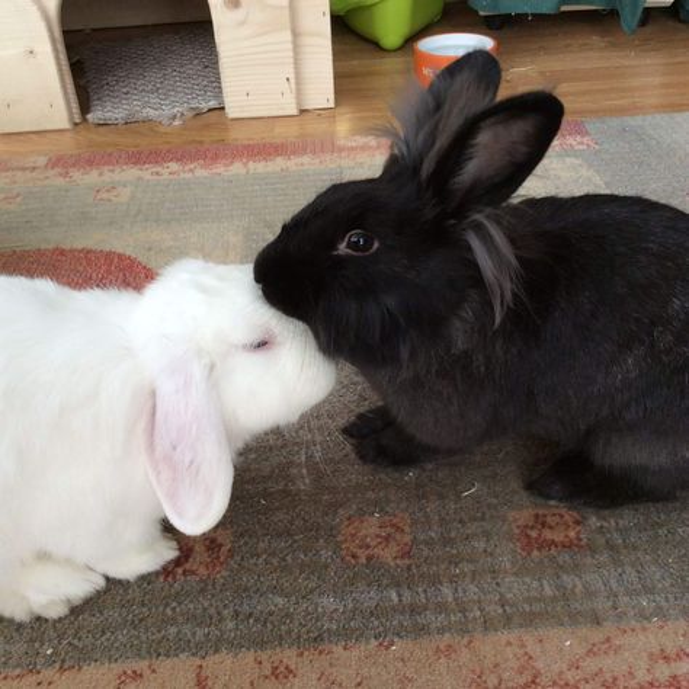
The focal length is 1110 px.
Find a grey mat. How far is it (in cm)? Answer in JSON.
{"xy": [151, 76], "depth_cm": 155.3}
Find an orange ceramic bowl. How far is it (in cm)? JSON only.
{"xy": [446, 53], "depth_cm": 142.9}
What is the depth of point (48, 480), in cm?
71.5
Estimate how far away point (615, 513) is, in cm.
84.6
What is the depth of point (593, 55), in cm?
164.6
